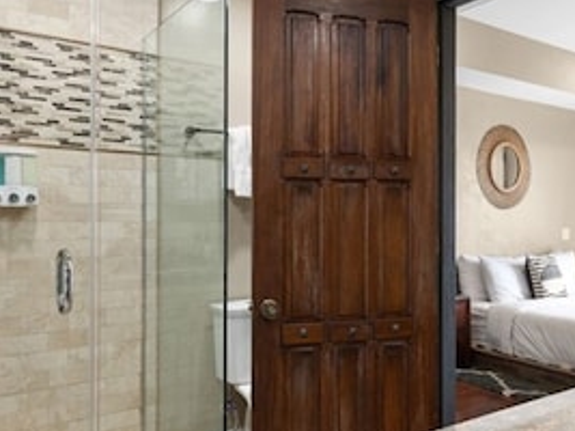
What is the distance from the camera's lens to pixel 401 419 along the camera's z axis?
2212mm

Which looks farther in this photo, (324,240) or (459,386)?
(459,386)

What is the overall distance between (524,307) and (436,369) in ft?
7.30

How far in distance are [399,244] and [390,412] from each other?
0.69 metres

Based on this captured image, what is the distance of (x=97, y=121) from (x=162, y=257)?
0.66 meters

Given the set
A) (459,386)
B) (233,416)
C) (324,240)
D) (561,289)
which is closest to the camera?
(324,240)

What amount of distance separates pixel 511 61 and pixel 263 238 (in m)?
3.22

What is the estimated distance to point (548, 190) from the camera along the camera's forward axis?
18.1ft

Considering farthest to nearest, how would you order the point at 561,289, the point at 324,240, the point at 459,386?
the point at 561,289, the point at 459,386, the point at 324,240

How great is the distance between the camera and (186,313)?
2.40 meters

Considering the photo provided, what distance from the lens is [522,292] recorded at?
460 centimetres

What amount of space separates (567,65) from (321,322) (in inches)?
156

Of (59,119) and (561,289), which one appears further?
(561,289)

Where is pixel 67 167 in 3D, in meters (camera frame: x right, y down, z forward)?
(-0.93, -0.21, 2.37)

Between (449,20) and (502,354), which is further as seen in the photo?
(502,354)

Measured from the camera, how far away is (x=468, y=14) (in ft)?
13.0

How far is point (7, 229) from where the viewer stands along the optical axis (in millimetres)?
2237

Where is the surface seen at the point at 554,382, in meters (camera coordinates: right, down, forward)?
(1.97, 1.22, 3.88)

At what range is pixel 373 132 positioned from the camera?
217 cm

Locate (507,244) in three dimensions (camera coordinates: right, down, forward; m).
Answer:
(2.15, 0.28, 5.18)

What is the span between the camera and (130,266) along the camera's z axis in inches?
96.8

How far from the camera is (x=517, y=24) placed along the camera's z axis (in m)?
4.07

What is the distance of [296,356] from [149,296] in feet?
2.62
